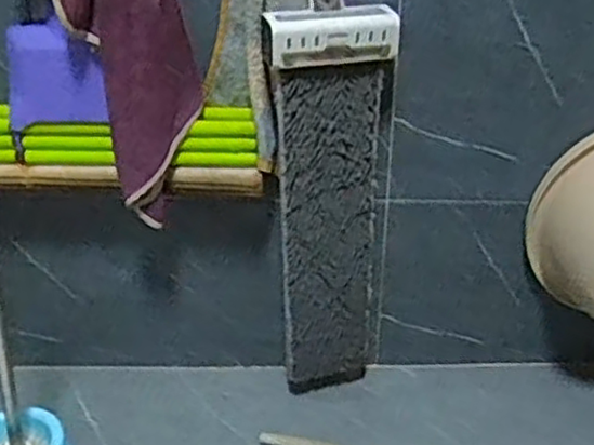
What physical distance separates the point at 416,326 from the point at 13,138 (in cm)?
57.1

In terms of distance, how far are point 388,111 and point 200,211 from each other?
0.857ft

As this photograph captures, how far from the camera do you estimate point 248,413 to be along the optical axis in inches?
40.28

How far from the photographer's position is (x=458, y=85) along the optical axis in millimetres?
860

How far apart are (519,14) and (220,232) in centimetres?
43.4

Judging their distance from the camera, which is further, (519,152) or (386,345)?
(386,345)

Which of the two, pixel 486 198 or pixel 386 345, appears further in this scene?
pixel 386 345

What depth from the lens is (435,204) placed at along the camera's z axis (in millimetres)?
936

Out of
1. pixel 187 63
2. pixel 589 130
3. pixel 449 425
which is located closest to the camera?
pixel 187 63

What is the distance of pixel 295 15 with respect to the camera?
0.760 m

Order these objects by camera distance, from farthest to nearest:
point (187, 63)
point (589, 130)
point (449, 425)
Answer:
point (449, 425), point (589, 130), point (187, 63)

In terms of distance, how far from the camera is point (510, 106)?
2.892 feet

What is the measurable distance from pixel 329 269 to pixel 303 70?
10.56 inches

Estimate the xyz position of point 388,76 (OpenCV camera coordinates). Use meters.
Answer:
(0.099, -0.156, 0.816)

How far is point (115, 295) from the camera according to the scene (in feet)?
3.424

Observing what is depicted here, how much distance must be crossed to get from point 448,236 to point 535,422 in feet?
0.950

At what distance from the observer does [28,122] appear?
83.5cm

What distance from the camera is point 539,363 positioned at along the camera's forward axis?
3.591ft

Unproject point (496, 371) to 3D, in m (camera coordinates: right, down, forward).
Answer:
(0.292, 0.218, 1.093)

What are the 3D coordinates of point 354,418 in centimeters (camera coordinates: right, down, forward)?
(7.8, 26.6, 102.1)

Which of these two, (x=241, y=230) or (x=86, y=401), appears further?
(x=86, y=401)

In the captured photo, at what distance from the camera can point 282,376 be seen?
1.082m

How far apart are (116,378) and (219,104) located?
0.449 meters
